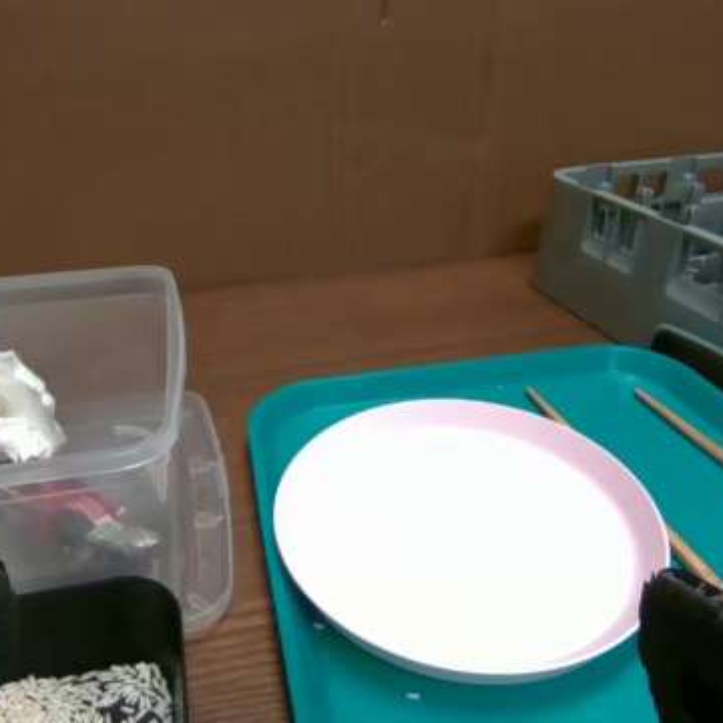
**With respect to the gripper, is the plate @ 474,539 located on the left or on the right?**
Should be right.

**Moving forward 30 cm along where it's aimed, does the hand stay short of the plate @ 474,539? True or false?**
False.

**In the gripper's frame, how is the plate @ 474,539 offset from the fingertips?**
Move the gripper 7.1 cm to the right, 14.9 cm down and 18.3 cm forward.

